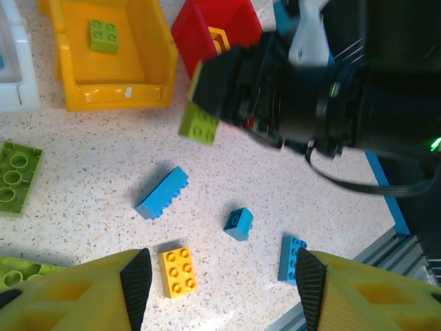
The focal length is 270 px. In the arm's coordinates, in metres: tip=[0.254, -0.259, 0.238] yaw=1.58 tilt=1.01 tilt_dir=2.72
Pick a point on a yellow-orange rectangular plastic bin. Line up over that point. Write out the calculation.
Yellow-orange rectangular plastic bin: pixel (113, 96)
Going straight down, the gripper lands at: (102, 272)
Offset right in the picture: about -0.025 m (measured parallel to the ground, though from here the point appears right of the landing spot)
Offset up in the picture: about 0.179 m
Picture right, in the arm's axes = (cos(yaw), sin(yaw)) = (cos(1.58), sin(1.58)) = (-0.009, 1.000)
Picture up, in the arm's axes = (-sin(yaw), cos(yaw)) = (-1.000, -0.009)
Move = offset right * picture right + offset up * picture up = -0.025 * (-0.009, 1.000) + 0.179 * (-1.000, -0.009) = (-0.179, -0.027) m
Target = tip + move = (0.254, -0.259) + (-0.179, -0.027) = (0.075, -0.286) m
Length of the move = sqrt((-0.179)^2 + (-0.027)^2) = 0.181 m
Lined up already (within 0.02 m)? 0.181 >= 0.02, so no
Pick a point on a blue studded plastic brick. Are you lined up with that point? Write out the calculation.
Blue studded plastic brick: pixel (162, 194)
Going straight down, the gripper lands at: (102, 272)
Offset right in the picture: about 0.044 m
Offset up in the picture: about 0.082 m
Picture right, in the arm's axes = (cos(yaw), sin(yaw)) = (cos(1.58), sin(1.58)) = (-0.009, 1.000)
Picture up, in the arm's axes = (-sin(yaw), cos(yaw)) = (-1.000, -0.009)
Move = offset right * picture right + offset up * picture up = 0.044 * (-0.009, 1.000) + 0.082 * (-1.000, -0.009) = (-0.082, 0.043) m
Target = tip + move = (0.254, -0.259) + (-0.082, 0.043) = (0.172, -0.216) m
Length of the move = sqrt((-0.082)^2 + 0.043^2) = 0.093 m
Lined up (within 0.02 m)? 0.093 >= 0.02, so no
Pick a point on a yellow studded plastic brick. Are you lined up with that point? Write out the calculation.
Yellow studded plastic brick: pixel (178, 271)
Going straight down, the gripper lands at: (102, 272)
Offset right in the picture: about 0.072 m
Offset up in the picture: about 0.002 m
Picture right, in the arm's axes = (cos(yaw), sin(yaw)) = (cos(1.58), sin(1.58)) = (-0.009, 1.000)
Picture up, in the arm's axes = (-sin(yaw), cos(yaw)) = (-1.000, -0.009)
Move = offset right * picture right + offset up * picture up = 0.072 * (-0.009, 1.000) + 0.002 * (-1.000, -0.009) = (-0.003, 0.072) m
Target = tip + move = (0.254, -0.259) + (-0.003, 0.072) = (0.251, -0.187) m
Length of the move = sqrt((-0.003)^2 + 0.072^2) = 0.072 m
Lined up (within 0.02 m)? 0.072 >= 0.02, so no
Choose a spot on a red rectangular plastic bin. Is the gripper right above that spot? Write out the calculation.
Red rectangular plastic bin: pixel (189, 28)
Going straight down, the gripper lands at: (102, 272)
Offset right in the picture: about 0.052 m
Offset up in the picture: about 0.316 m
Picture right, in the arm's axes = (cos(yaw), sin(yaw)) = (cos(1.58), sin(1.58)) = (-0.009, 1.000)
Picture up, in the arm's axes = (-sin(yaw), cos(yaw)) = (-1.000, -0.009)
Move = offset right * picture right + offset up * picture up = 0.052 * (-0.009, 1.000) + 0.316 * (-1.000, -0.009) = (-0.316, 0.049) m
Target = tip + move = (0.254, -0.259) + (-0.316, 0.049) = (-0.062, -0.210) m
Length of the move = sqrt((-0.316)^2 + 0.049^2) = 0.320 m
Lined up (within 0.02 m)? 0.320 >= 0.02, so no
